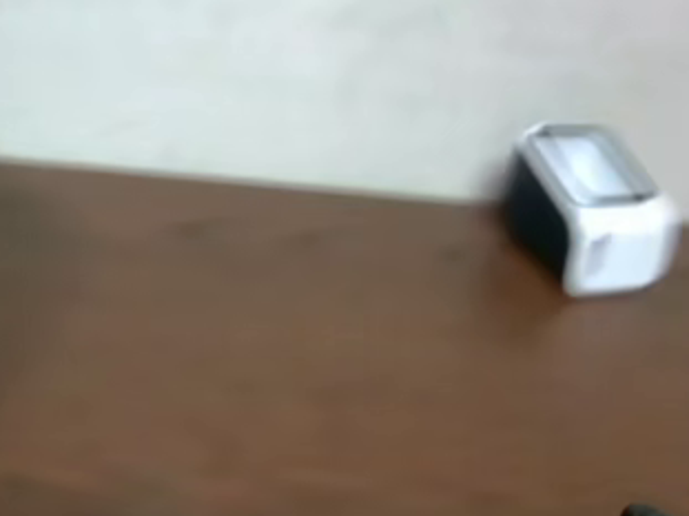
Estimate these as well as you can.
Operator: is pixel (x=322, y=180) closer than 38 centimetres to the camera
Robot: no
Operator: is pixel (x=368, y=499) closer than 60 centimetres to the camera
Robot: yes
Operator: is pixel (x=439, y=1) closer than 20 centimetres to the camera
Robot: no
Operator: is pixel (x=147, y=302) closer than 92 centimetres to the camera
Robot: yes
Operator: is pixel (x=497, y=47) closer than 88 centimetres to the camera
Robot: yes
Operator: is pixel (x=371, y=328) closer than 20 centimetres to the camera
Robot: no
